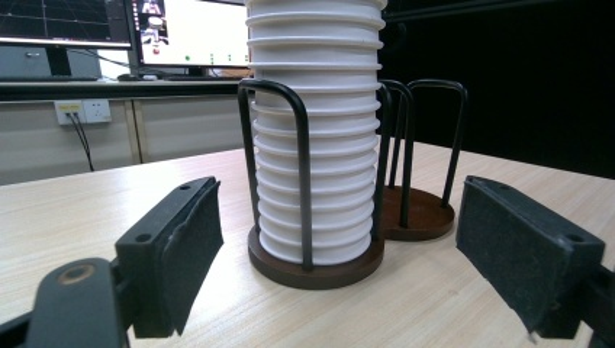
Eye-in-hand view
### What's the additional depth of the spot at pixel (199, 60) compared with the spot at pixel (457, 260)?
1.53 m

### What's the additional depth of the spot at pixel (203, 148) compared with the spot at pixel (55, 173)?
0.37 m

### What's the additional depth of the spot at pixel (81, 189) compared with the spot at pixel (443, 271)?
0.14 m

